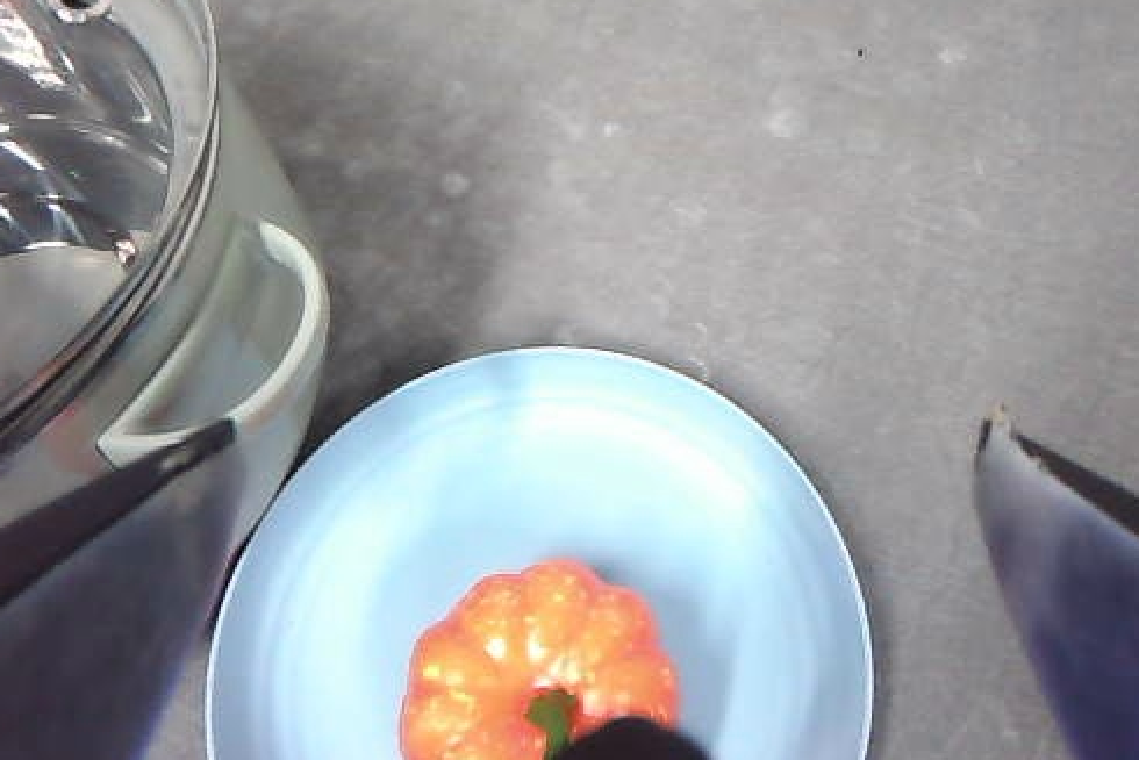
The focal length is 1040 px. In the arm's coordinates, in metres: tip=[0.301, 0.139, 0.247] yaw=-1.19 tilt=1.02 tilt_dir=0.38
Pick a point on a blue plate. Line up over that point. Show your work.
Blue plate: pixel (514, 459)
Spot straight below the gripper: (598, 751)
Error right in the picture ≈ -0.032 m
Error up in the picture ≈ 0.103 m
Picture right, in the arm's axes = (cos(yaw), sin(yaw)) = (cos(-1.19), sin(-1.19)) = (0.372, -0.928)
Picture up, in the arm's axes = (-sin(yaw), cos(yaw)) = (0.928, 0.372)
Move = error right × picture right + error up × picture up = -0.032 × (0.372, -0.928) + 0.103 × (0.928, 0.372) = (0.084, 0.068) m
New position = tip + move = (0.301, 0.139) + (0.084, 0.068) = (0.385, 0.207) m
Distance to move = √(0.084² + 0.068²) = 0.108 m
Lined up already (within 0.02 m)? 0.108 ≥ 0.02, so no
